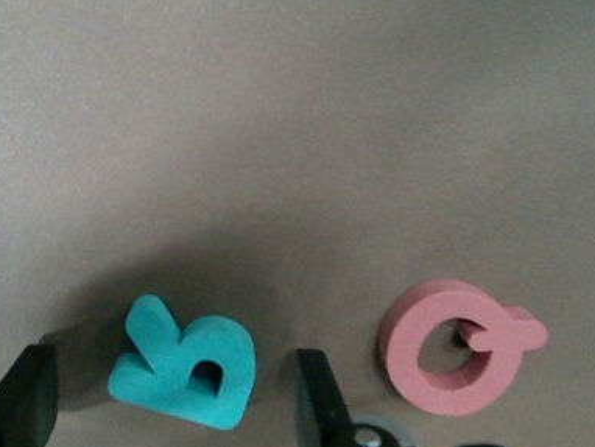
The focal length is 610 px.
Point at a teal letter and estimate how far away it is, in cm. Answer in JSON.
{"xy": [183, 365], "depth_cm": 14.5}
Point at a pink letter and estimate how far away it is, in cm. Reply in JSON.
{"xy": [461, 344], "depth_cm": 15.1}
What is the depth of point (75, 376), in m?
0.154
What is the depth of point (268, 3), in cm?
13.8
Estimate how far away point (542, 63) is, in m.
0.140
